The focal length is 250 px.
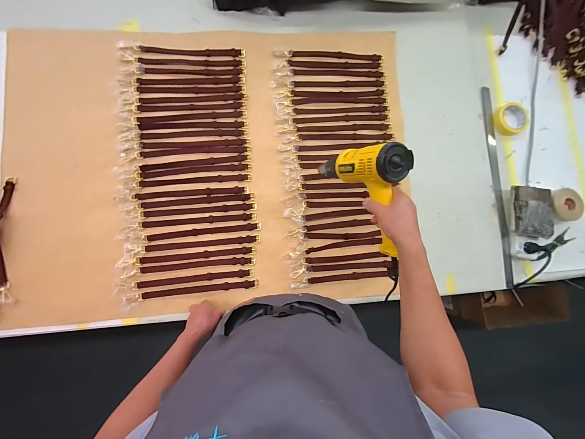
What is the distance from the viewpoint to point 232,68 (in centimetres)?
71.8

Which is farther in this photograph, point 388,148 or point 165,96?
point 165,96

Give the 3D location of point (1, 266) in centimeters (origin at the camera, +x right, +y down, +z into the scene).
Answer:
(-69.0, 11.1, 59.7)

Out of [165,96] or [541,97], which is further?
[541,97]

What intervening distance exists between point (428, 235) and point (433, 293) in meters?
0.420

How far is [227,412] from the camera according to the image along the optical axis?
0.728 feet

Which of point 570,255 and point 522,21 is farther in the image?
point 522,21

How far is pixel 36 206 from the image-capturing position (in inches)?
24.71

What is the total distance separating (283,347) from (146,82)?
2.499 ft

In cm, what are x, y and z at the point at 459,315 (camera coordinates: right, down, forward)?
(84.9, 48.8, 128.6)

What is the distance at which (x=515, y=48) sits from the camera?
0.856m

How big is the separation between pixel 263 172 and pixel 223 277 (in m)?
0.301

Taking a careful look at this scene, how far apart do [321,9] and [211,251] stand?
0.784m

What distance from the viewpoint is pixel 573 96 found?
2.758 feet

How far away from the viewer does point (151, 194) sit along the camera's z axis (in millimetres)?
670

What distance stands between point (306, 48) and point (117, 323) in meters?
0.909

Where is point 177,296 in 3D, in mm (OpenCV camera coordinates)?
(-294, 197, 644)

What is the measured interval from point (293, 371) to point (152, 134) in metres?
0.689

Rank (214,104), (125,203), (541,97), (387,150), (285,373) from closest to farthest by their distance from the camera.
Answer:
(285,373) → (387,150) → (125,203) → (214,104) → (541,97)

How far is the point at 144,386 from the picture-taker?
39.5cm

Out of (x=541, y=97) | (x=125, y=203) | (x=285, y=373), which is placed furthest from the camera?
(x=541, y=97)

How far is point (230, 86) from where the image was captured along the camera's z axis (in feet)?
2.339

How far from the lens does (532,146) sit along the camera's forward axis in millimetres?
804
